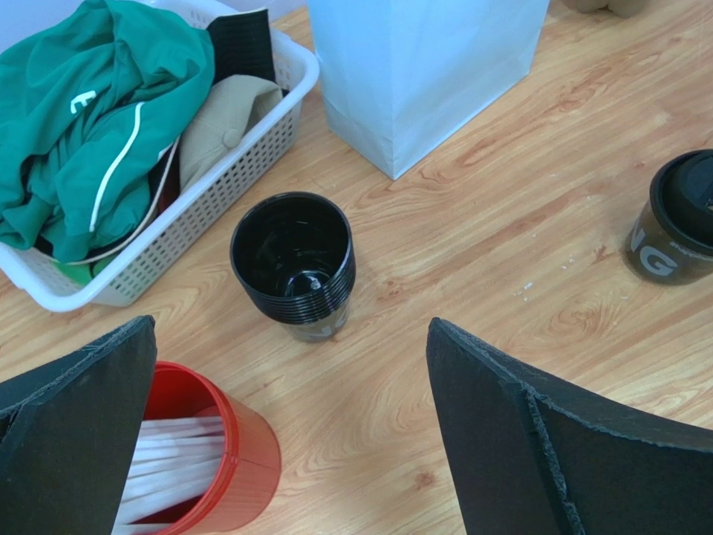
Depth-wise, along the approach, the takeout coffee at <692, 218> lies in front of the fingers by 6.7 inches.
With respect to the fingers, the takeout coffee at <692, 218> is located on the right.
